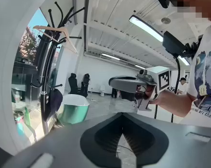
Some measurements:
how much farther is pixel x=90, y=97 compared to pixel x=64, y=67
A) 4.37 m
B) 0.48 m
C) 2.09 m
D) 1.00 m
C
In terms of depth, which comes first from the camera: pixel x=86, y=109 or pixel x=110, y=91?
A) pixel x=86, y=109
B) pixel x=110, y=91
A
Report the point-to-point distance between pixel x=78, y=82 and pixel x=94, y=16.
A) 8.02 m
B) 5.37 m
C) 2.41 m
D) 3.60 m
D
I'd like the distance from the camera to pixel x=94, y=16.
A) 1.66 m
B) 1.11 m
A
